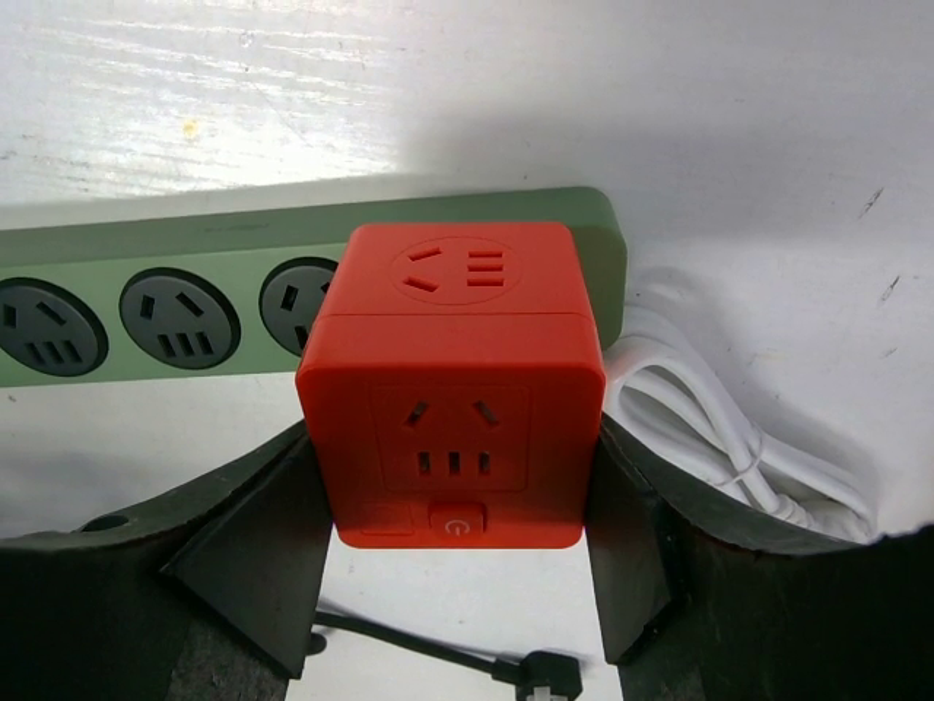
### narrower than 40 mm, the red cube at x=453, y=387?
no

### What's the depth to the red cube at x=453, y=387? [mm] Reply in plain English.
Around 108 mm.

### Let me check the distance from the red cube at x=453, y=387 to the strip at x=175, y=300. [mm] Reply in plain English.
About 108 mm, straight-line.

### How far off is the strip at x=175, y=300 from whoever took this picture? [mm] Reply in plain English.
Maybe 170 mm.

